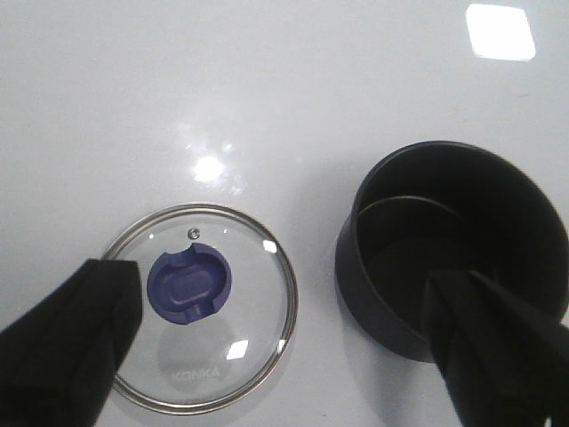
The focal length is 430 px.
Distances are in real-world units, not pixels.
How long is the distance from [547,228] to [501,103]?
0.22 metres

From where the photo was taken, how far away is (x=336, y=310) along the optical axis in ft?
1.26

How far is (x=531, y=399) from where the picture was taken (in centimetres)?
7.0

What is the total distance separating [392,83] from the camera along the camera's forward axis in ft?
1.68

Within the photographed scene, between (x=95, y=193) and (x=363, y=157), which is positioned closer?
(x=95, y=193)

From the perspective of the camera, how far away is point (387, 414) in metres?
0.35

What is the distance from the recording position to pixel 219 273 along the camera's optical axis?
334 mm

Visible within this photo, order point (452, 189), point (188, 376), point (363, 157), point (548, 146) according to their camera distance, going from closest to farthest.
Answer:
point (188, 376)
point (452, 189)
point (363, 157)
point (548, 146)

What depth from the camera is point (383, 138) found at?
0.47 m

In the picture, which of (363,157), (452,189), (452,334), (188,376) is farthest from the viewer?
(363,157)

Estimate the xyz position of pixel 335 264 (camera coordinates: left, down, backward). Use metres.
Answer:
(-0.047, 0.066, -0.404)

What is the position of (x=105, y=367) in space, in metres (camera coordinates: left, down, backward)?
(0.034, 0.033, -0.084)

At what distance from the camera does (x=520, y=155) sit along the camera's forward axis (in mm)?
484

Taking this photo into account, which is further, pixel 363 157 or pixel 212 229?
pixel 363 157

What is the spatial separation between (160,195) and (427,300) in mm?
347

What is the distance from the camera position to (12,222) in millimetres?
387

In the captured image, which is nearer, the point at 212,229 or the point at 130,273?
the point at 130,273

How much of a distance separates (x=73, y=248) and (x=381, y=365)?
11.16 inches

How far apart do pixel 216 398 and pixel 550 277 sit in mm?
275

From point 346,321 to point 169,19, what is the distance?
1.285ft

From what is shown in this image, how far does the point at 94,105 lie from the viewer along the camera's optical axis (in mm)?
452

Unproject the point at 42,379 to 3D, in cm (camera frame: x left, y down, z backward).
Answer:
(3.8, 2.9, -6.9)

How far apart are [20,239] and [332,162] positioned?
0.973 feet
